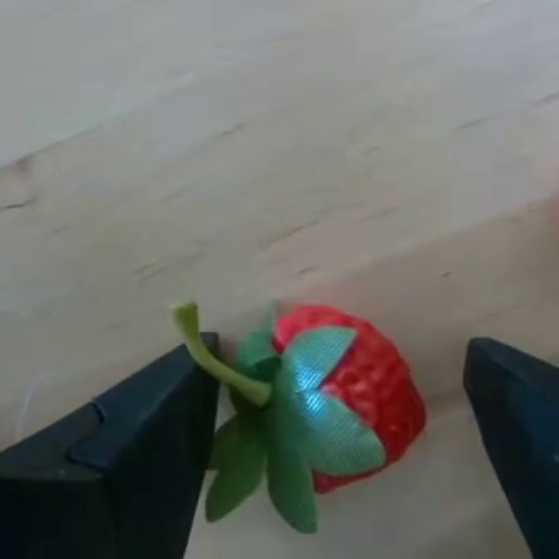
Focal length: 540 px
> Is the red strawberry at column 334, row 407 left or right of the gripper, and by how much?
The left-right offset of the red strawberry at column 334, row 407 with respect to the end effector is 0.4 centimeters left.
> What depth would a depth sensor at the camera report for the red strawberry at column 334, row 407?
Relative to the camera, the red strawberry at column 334, row 407 sits at a depth of 8.4 centimeters.
